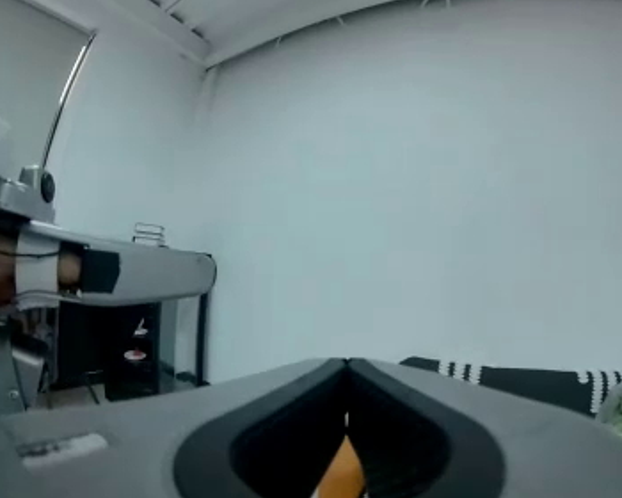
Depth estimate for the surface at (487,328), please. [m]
approximately 0.963 meters
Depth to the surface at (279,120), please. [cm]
approximately 163.5 centimeters
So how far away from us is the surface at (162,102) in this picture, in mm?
approximately 1808 millimeters
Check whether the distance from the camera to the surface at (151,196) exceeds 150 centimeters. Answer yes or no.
yes
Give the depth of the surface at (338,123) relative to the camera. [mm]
approximately 1407 millimeters
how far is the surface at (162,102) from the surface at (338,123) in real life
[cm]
approximately 144.6 centimeters
